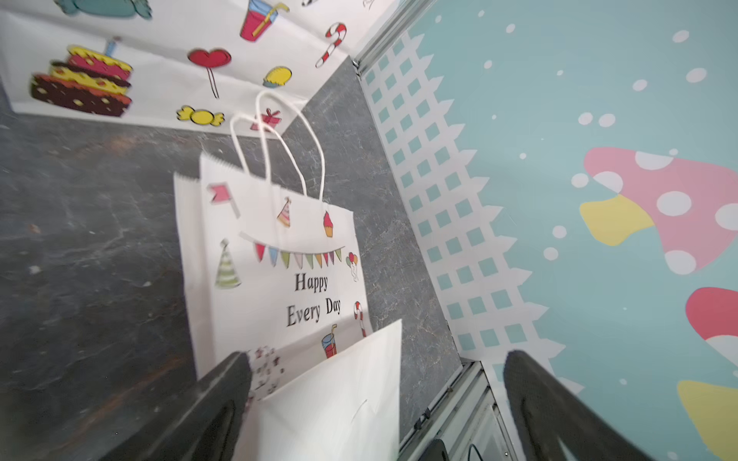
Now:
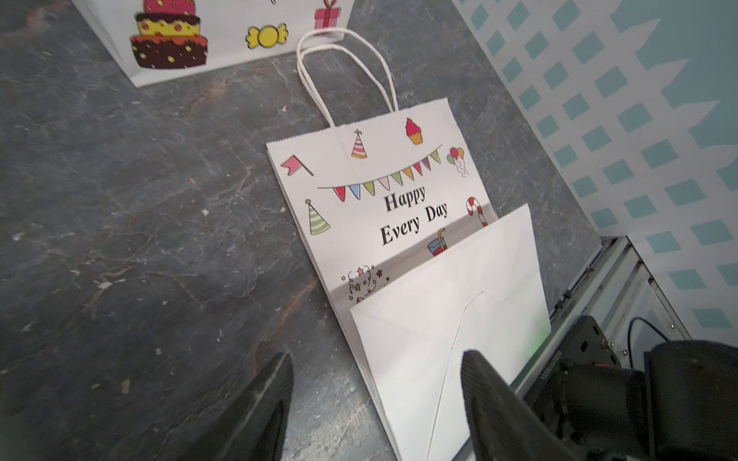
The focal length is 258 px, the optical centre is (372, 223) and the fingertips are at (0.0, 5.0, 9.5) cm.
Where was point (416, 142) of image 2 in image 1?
[328, 235]
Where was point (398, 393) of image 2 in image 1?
out of view
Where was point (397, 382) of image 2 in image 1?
out of view
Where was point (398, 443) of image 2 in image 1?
out of view
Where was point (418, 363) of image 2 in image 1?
out of view
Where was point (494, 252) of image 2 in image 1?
[379, 360]
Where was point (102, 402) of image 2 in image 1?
out of view
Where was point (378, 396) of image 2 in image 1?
out of view
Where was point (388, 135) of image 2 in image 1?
[310, 217]
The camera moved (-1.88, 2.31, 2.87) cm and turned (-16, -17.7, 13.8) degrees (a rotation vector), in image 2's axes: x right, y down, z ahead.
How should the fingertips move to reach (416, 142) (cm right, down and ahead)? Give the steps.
In image 1: (328, 235)
Lens distortion: small, but non-square pixels can throw off triangulation
Estimated depth ≈ 28.3 cm
Right of the camera ≈ 4.8 cm
Down from the camera ≈ -8.3 cm
From the fingertips = (right, down, depth) - fingertips = (4.8, -8.3, 28.3) - (0.0, 5.0, 9.5) = (4.8, -13.3, 18.8) cm
Between the fingers? no
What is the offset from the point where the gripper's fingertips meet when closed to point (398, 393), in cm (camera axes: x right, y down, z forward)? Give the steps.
In image 1: out of view, so can't triangulate
Estimated depth ≈ 18.9 cm
Right of the camera ≈ 1.9 cm
Down from the camera ≈ 11.7 cm
From the fingertips = (right, down, depth) - fingertips = (1.9, 11.7, 18.9) - (0.0, 5.0, 9.5) = (1.9, 6.7, 9.4) cm
Between the fingers? no
